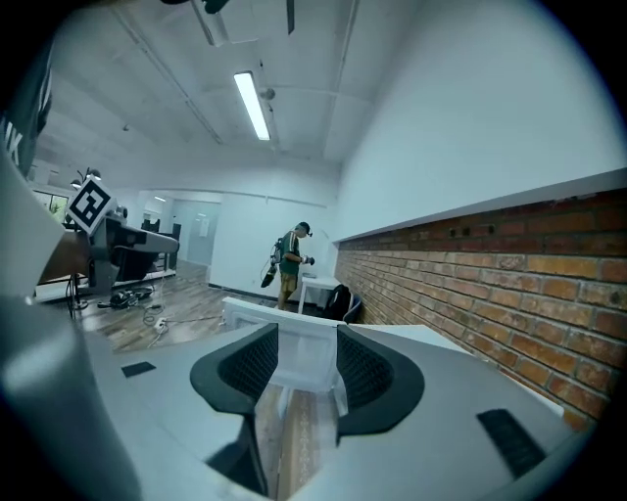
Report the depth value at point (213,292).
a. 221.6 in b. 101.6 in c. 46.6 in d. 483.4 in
b. 101.6 in
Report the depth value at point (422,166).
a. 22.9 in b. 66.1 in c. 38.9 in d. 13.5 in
a. 22.9 in
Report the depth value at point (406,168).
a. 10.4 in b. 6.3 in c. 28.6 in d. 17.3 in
c. 28.6 in
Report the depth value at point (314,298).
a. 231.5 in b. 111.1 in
b. 111.1 in
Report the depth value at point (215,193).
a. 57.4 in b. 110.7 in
b. 110.7 in
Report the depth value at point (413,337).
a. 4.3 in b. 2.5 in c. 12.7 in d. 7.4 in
c. 12.7 in
